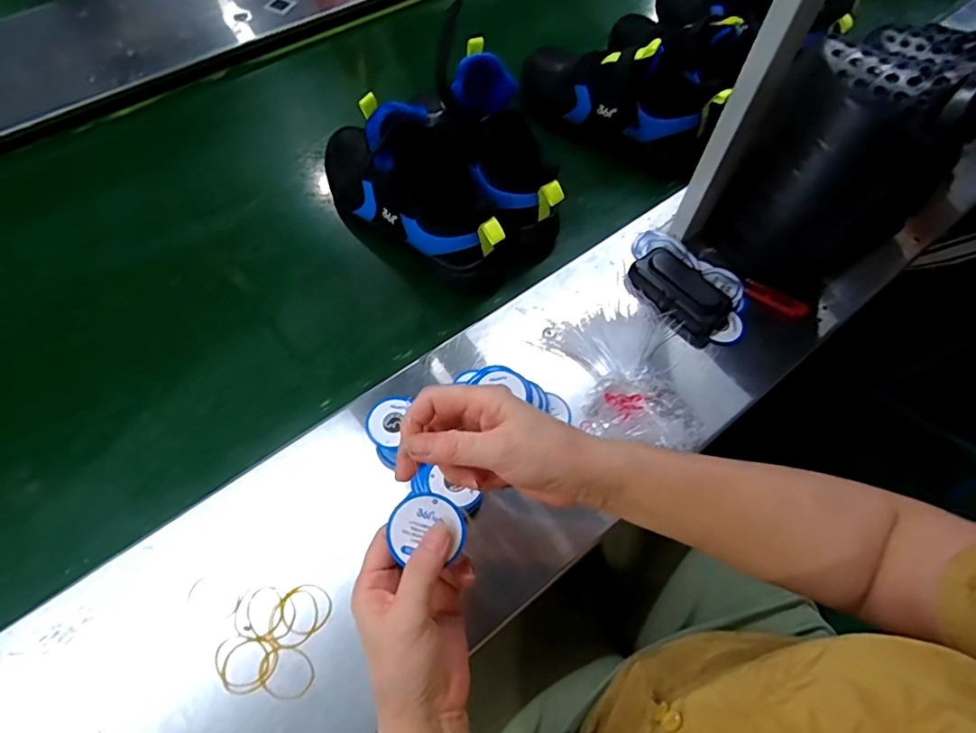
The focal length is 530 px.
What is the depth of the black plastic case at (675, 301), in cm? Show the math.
Edge pixels: (644, 256), (719, 330)
Actual span across the line of sight: about 11.3 cm
Span in pixels = sqrt((719 - 644)^2 + (330 - 256)^2) = 105 px
Distance = focal length * actual span / span in pixels = 530 * 11.3 / 105 = 57.0 cm
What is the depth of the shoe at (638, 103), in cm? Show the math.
Edge pixels: (522, 93), (731, 93)
Actual span across the line of sight: about 27.3 cm
Span in pixels = 731 - 522 = 209 px
Distance = focal length * actual span / span in pixels = 530 * 27.3 / 209 = 69.2 cm
